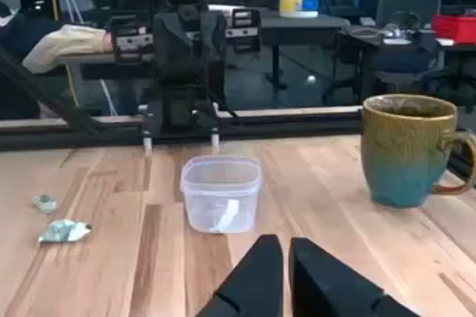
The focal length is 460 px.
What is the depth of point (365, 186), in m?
0.586
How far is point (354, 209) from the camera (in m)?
0.526
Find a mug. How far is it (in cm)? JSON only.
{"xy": [411, 135], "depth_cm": 47.4}
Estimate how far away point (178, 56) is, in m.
0.550
